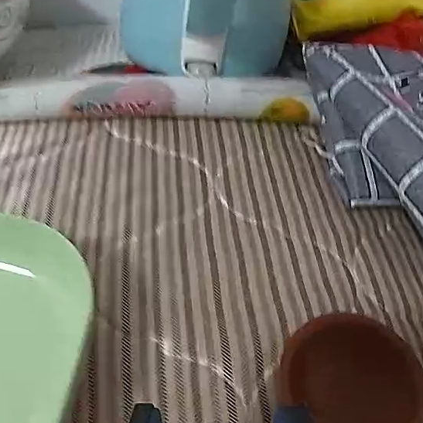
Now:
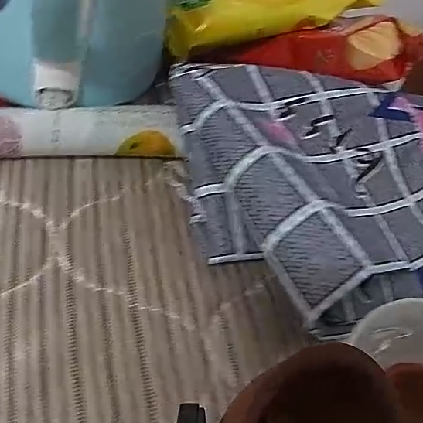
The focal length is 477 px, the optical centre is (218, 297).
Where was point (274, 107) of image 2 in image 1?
[392, 80]
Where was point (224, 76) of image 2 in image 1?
[350, 53]
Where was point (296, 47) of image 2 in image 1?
[401, 33]
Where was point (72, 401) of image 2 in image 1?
[242, 309]
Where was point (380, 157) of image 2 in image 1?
out of view
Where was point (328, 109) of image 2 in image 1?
out of view
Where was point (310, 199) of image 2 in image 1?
out of view
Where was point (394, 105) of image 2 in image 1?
out of view
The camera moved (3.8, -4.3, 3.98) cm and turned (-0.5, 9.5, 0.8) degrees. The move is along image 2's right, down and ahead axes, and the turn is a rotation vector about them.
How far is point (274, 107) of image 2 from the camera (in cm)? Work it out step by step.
In image 1: (392, 80)
Lens distortion: too large to triangulate
Depth by eye ~ 28.1 cm
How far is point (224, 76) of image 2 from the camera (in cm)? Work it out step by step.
In image 1: (350, 53)
Lens distortion: too large to triangulate
Depth by eye ~ 27.3 cm
